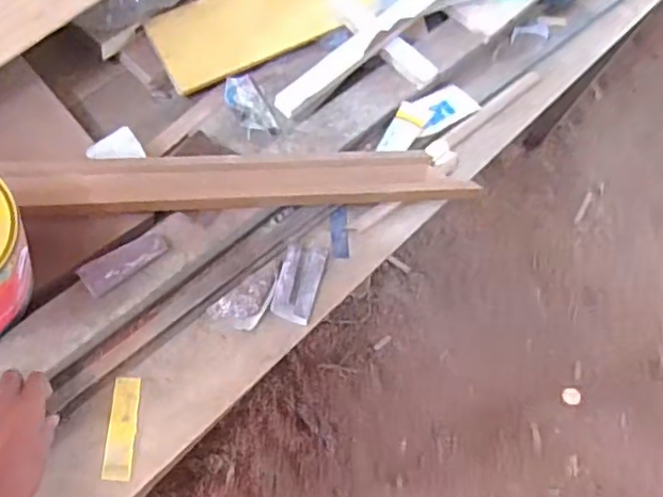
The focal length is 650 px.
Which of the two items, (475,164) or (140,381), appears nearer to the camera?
(140,381)

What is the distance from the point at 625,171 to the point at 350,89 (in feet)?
4.056

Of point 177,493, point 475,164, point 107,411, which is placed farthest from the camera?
point 177,493

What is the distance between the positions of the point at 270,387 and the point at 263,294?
74.5cm

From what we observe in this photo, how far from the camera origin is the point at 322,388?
149.3 cm

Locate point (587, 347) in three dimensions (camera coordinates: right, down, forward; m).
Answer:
(0.613, 0.241, 1.678)

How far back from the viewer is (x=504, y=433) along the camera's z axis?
5.055 feet

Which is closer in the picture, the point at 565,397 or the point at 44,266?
the point at 44,266

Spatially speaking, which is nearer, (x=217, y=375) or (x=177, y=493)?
(x=217, y=375)

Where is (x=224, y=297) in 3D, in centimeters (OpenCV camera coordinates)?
(-12.7, 5.7, 75.3)

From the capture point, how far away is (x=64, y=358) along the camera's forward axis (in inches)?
25.72

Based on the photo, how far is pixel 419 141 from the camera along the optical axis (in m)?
0.896

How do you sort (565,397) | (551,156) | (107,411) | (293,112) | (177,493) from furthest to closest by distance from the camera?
(551,156) > (565,397) > (177,493) > (293,112) > (107,411)

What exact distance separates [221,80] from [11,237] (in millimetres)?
433

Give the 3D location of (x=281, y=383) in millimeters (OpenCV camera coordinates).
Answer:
(-117, 308, 1470)

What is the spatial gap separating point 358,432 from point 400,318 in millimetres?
305

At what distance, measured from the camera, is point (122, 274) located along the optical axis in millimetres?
692

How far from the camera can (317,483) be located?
1.399 metres

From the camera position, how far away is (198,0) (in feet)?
3.000

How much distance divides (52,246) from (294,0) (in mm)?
515

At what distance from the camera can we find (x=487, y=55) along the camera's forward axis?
103.3 centimetres

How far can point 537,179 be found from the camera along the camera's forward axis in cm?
186.8

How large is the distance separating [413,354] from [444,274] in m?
0.236
